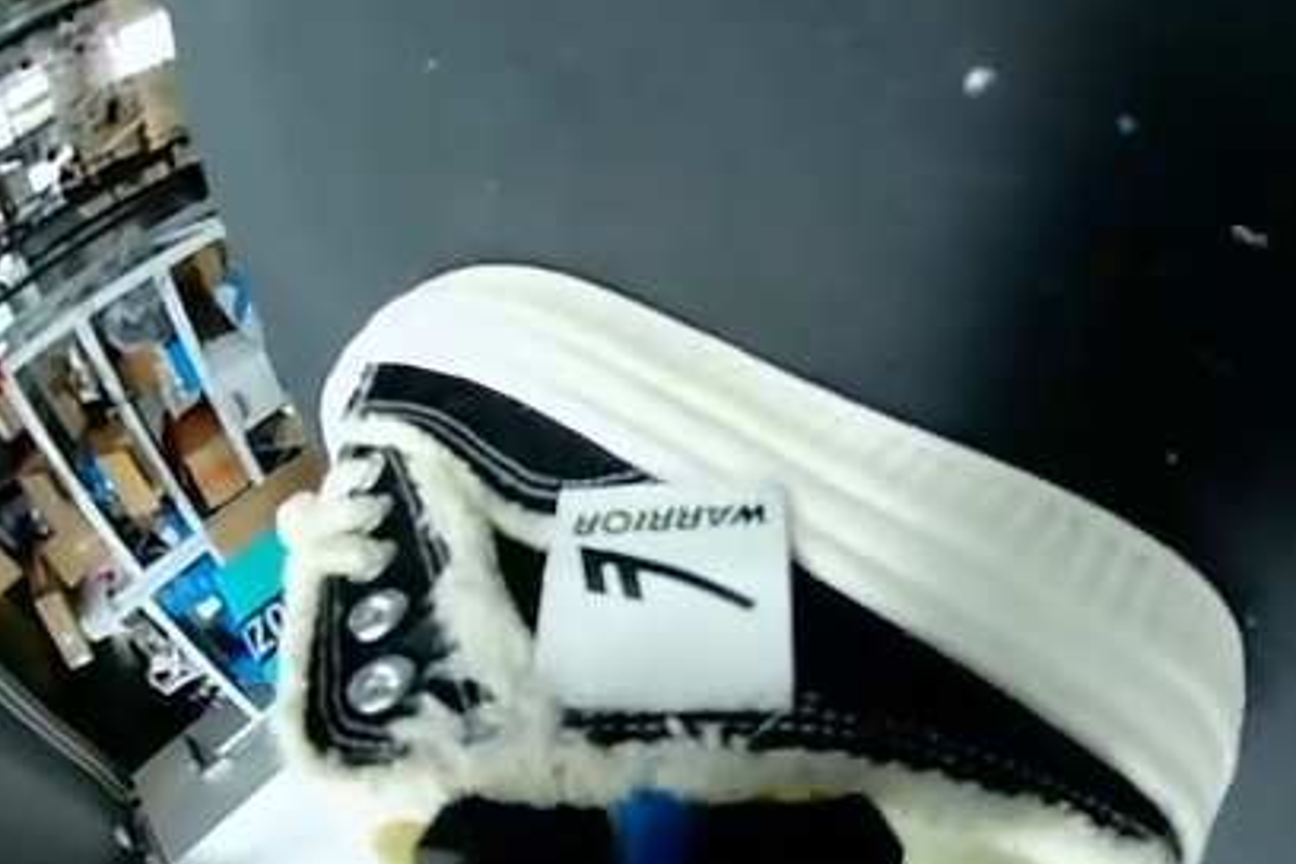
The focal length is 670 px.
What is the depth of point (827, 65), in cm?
8.1
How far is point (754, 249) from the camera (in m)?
0.111
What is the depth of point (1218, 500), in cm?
7.2
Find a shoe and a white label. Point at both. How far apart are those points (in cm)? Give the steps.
Shoe: at (1021, 675), depth ≈ 8.0 cm
White label: at (665, 579), depth ≈ 9.6 cm
Difference in the image plane ≈ 5.1 cm
Depth difference = 9.6 − 8.0 = 1.6 cm
Total distance = √(difference in the image plane² + depth difference²) = √(5.1² + 1.6²) = 5.3 cm
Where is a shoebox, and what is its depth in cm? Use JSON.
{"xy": [201, 443], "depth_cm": 236.9}
